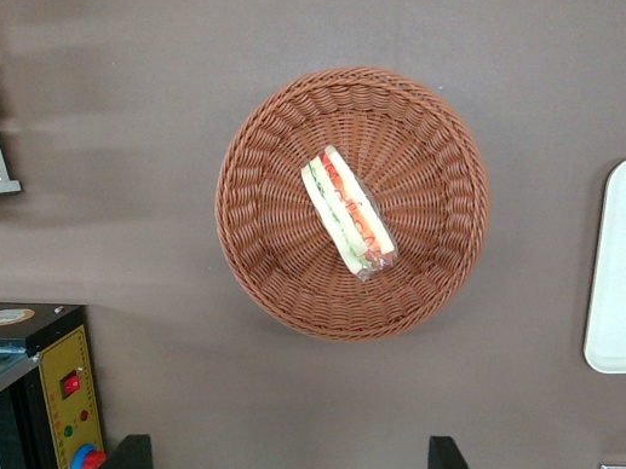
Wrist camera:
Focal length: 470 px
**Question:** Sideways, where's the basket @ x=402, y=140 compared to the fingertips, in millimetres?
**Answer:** Right by 96 mm

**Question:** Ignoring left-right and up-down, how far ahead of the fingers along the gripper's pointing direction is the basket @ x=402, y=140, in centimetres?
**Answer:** 38.8 cm

